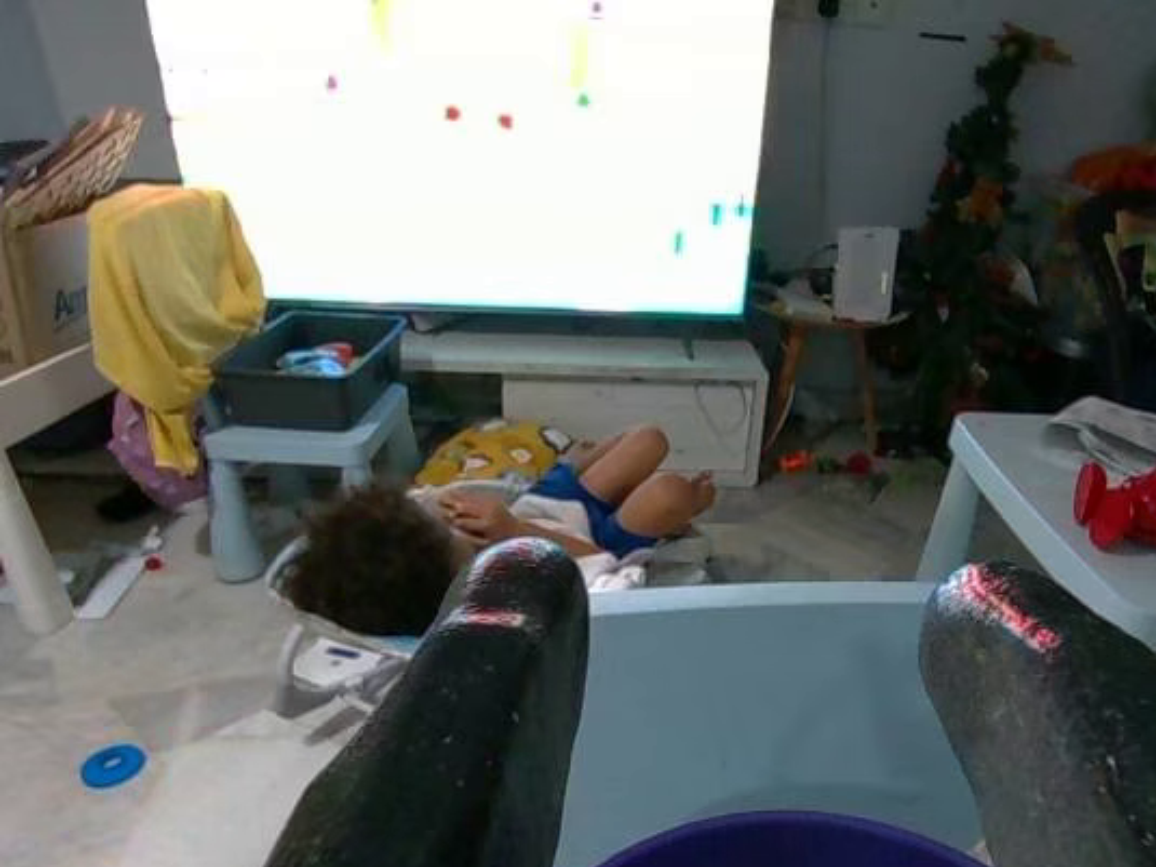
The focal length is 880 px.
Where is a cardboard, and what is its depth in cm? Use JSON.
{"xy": [46, 323], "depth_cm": 134.1}
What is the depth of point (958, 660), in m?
0.094
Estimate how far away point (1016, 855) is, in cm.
7.9
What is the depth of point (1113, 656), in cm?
7.3
